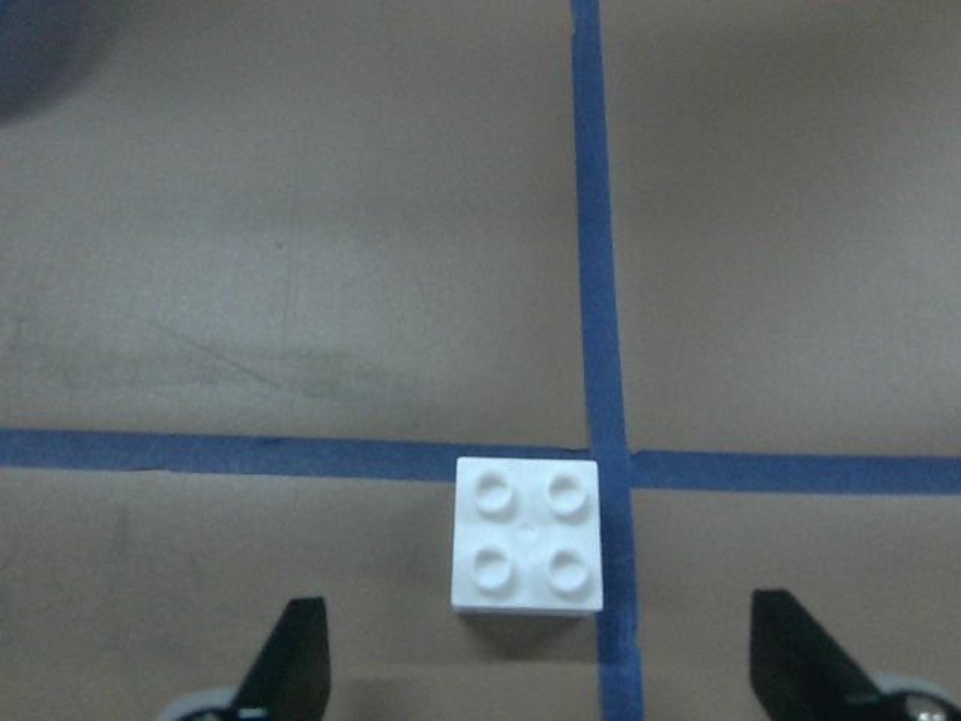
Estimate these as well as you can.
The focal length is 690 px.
would the white block at (526, 514) be more than 6cm across
True or false?
False
